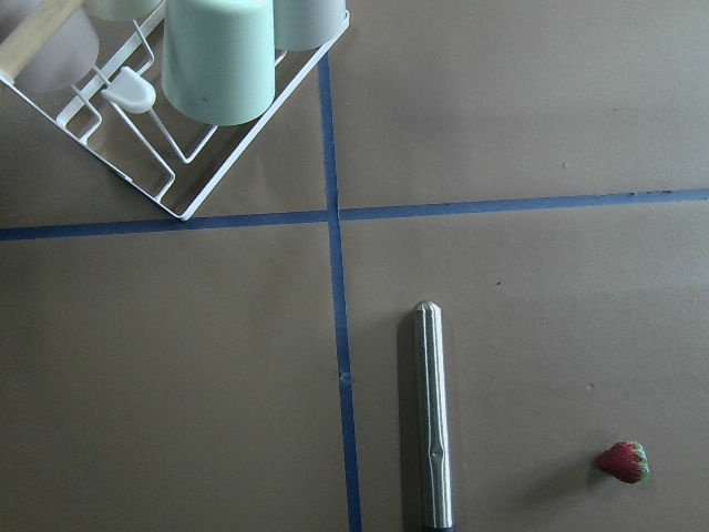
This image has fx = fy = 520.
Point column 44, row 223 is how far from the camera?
Approximately 41.5 centimeters.
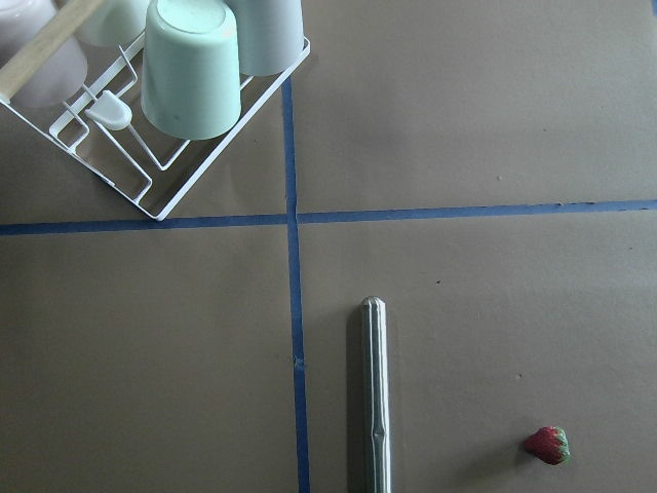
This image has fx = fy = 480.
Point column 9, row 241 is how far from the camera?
Approximately 42.9 centimeters.
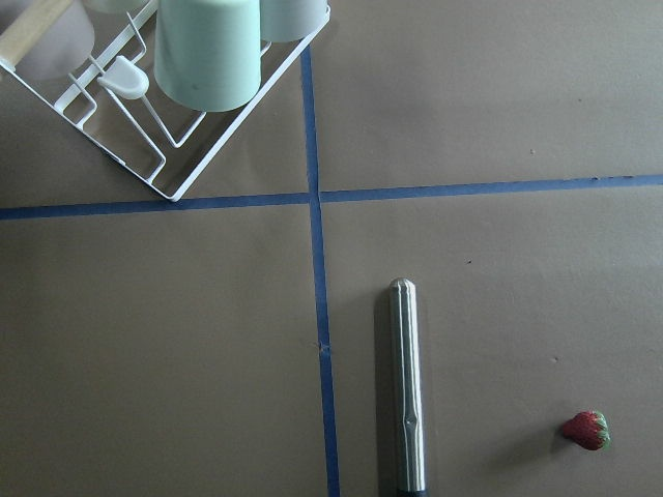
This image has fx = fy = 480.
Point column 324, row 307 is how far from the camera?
Approximately 42.0 centimeters.
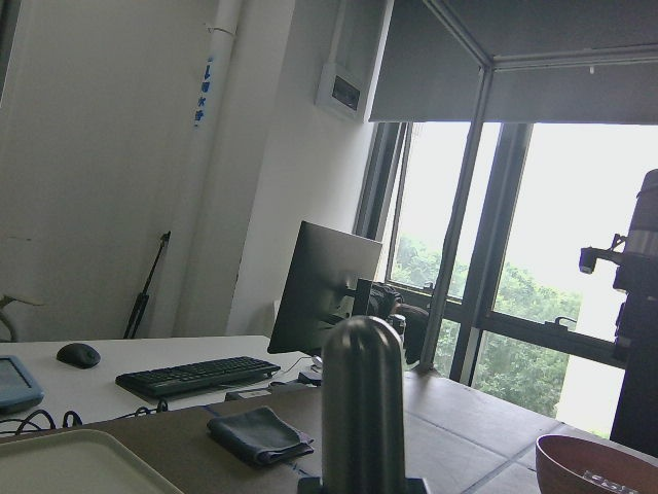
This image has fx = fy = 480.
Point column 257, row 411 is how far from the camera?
Approximately 78.4 centimeters.
